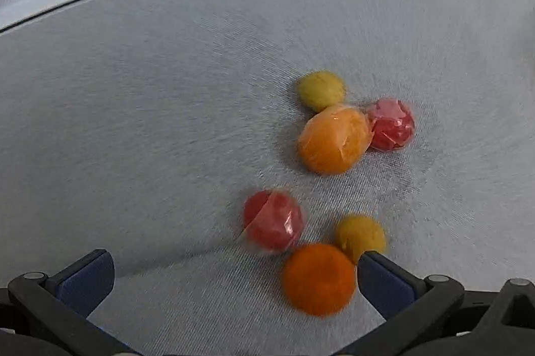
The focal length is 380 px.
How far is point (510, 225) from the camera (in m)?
0.19
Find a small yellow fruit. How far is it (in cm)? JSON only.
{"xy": [320, 91], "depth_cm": 20.6}
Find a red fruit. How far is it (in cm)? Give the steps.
Pixel: (273, 214)
Opposite edges: (273, 190), (273, 252)
Size in pixels = 252 - 190 = 62 px
Real size ~ 3.1 cm
Depth = focal length * real size / size in pixels = 380 * 3.1 / 62 = 19.0 cm
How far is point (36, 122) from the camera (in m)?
0.21
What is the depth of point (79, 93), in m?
0.22
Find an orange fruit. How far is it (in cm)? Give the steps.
Pixel: (337, 136)
Opposite edges: (307, 167), (362, 112)
Size in pixels = sqrt((362 - 307)**2 + (167 - 112)**2) = 78 px
Real size ~ 4.1 cm
Depth = focal length * real size / size in pixels = 380 * 4.1 / 78 = 20.0 cm
